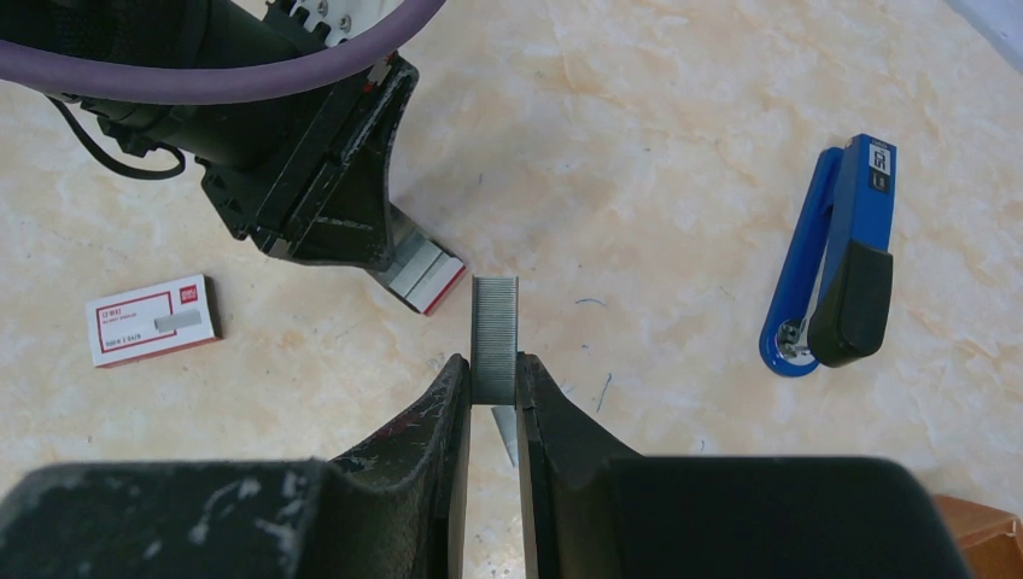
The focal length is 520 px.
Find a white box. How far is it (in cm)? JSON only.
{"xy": [155, 320], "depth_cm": 29.8}
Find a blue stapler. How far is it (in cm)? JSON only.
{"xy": [843, 228], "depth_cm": 28.9}
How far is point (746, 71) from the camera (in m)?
0.353
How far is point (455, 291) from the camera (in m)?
0.320
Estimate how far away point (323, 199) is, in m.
0.217
